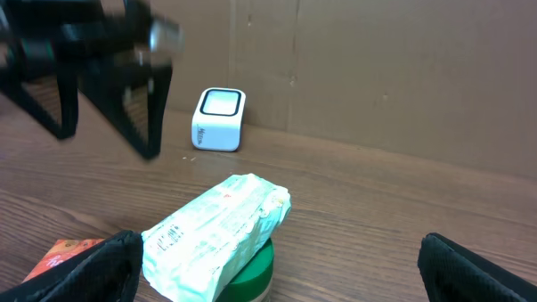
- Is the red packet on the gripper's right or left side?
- left
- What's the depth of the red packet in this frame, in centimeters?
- 28.3 cm
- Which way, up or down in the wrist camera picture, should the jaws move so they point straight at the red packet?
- down
